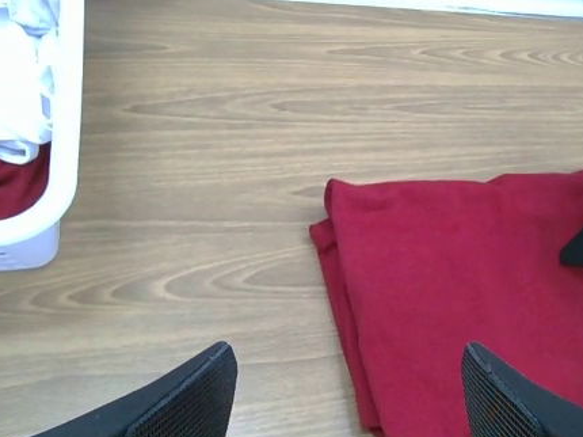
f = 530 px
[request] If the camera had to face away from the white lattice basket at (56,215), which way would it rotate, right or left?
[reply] right
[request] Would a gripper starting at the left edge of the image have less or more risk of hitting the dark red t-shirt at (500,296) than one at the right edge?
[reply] less
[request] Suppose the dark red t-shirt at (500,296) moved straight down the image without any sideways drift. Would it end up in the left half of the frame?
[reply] no
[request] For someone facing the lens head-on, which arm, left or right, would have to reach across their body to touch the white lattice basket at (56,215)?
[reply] left
